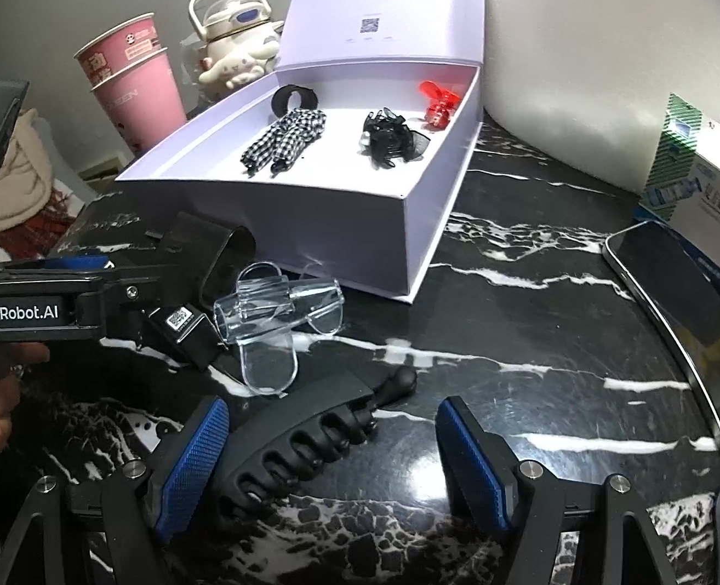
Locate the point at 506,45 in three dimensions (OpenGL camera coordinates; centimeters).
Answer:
(12.8, 20.9, -20.9)

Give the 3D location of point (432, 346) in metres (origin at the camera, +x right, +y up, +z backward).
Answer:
(0.031, -0.023, -0.143)

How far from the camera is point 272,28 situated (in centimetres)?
29.9

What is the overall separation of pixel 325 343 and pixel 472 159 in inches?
7.15

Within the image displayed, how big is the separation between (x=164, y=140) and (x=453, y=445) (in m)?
0.29

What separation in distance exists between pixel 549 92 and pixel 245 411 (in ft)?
0.97

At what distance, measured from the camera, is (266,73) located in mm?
316

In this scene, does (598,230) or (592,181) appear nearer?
(598,230)

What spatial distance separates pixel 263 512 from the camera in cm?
10.5

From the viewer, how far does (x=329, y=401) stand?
0.11 metres

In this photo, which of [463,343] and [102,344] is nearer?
[463,343]

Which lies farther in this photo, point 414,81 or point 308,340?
point 414,81

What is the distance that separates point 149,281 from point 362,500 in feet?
0.39

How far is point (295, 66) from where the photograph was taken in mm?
300

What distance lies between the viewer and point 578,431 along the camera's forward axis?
0.352 feet

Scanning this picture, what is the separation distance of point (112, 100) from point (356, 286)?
28.5cm

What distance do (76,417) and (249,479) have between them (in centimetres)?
13.7

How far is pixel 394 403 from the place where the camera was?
5.08 inches

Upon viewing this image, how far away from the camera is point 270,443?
10.2cm

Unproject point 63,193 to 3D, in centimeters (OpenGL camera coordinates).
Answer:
(-81.8, 29.6, -64.2)

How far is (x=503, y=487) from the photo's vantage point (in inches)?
2.60

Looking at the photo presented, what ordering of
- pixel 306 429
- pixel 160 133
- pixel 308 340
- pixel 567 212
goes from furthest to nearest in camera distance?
pixel 160 133 → pixel 567 212 → pixel 308 340 → pixel 306 429

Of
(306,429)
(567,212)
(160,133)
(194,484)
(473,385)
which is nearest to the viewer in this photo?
(194,484)
